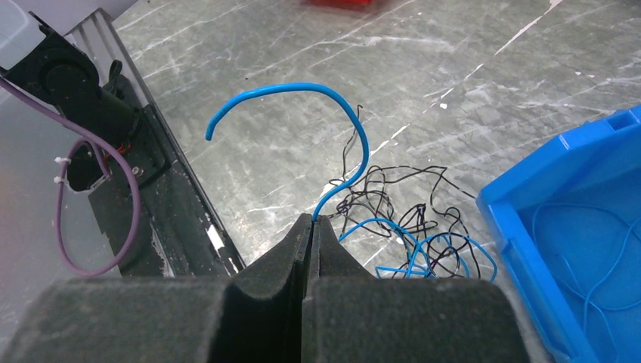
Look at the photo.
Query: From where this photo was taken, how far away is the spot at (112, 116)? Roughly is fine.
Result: 39 cm.
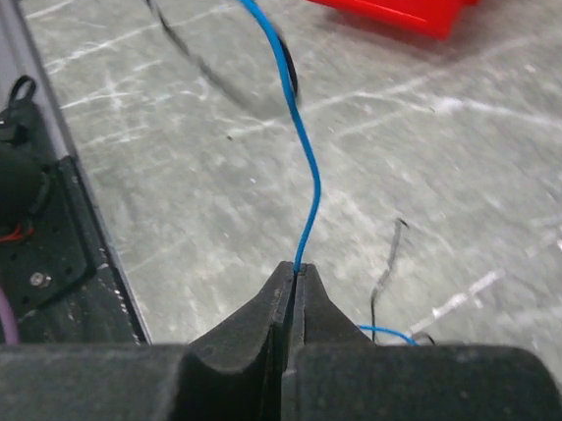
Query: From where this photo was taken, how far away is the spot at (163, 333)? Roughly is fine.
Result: 30 cm.
